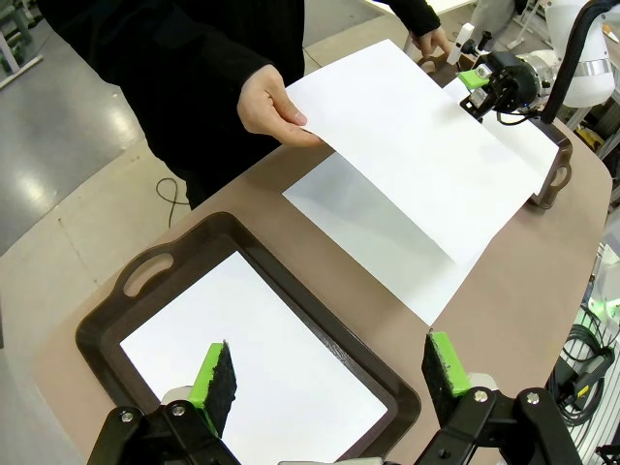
**Question:** Has the spot at pixel column 275, row 199 got more than 300 mm of space between it and the camera?
**Answer:** Yes.

**Question:** How far away from the viewer does the spot at pixel column 354, row 387 sit? [millimetres] Number only.
**Answer:** 420

**Question:** the spot at pixel column 298, row 128 further from lens than the spot at pixel column 196, row 397
**Answer:** Yes.

**Question:** How much is the distance from the spot at pixel column 354, row 387 to the spot at pixel column 70, row 345? [millimetres] Number only.
**Answer:** 402

